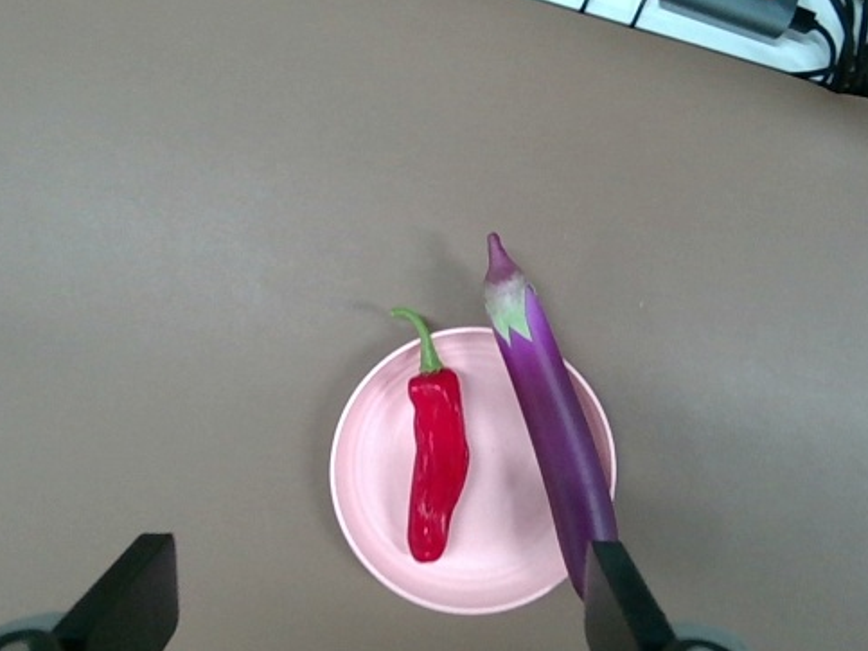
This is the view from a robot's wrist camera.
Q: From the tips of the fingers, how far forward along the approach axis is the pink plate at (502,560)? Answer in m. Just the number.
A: 0.320
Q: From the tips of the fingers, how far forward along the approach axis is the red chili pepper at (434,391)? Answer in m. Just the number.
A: 0.310
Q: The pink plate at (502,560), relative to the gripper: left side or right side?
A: right
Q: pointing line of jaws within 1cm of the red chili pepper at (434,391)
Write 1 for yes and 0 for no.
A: 0
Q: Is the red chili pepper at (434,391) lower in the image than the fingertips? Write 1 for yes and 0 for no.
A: 0
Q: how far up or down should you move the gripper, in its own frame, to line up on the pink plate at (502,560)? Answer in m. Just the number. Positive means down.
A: 0.139
